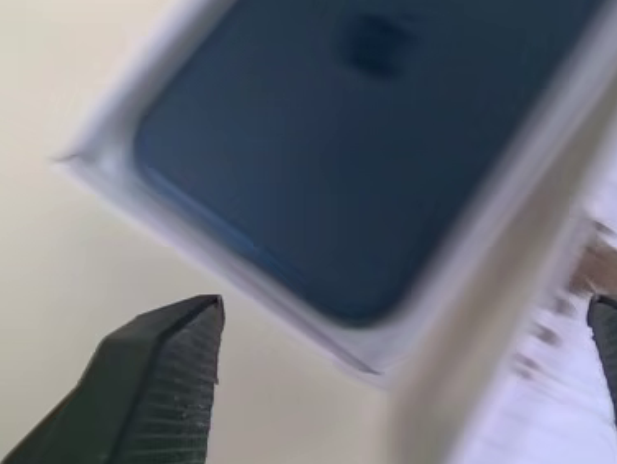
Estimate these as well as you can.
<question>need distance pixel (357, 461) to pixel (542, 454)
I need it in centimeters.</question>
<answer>4.2 cm</answer>
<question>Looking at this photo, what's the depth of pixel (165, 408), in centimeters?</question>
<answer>7.4 cm</answer>
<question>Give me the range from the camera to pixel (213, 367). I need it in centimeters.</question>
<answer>10.0 cm</answer>
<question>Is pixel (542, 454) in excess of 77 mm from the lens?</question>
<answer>yes</answer>
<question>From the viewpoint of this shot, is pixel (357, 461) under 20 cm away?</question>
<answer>yes</answer>
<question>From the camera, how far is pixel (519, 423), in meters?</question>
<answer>0.145 m</answer>
